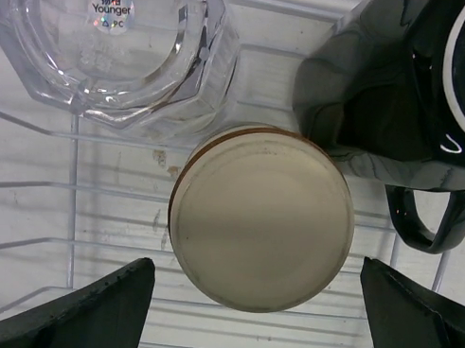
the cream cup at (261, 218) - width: 6.3 centimetres
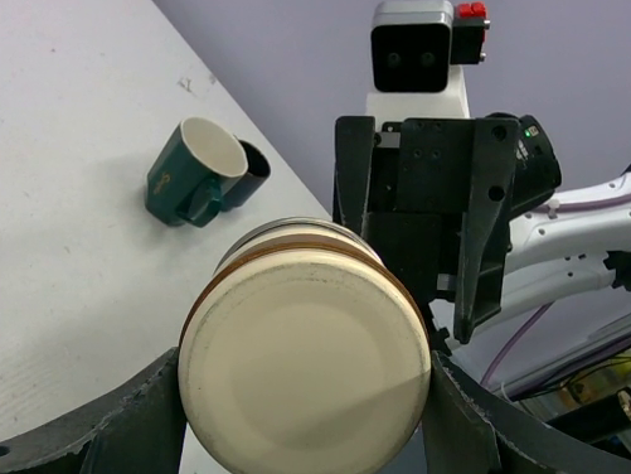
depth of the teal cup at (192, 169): 50.7 centimetres
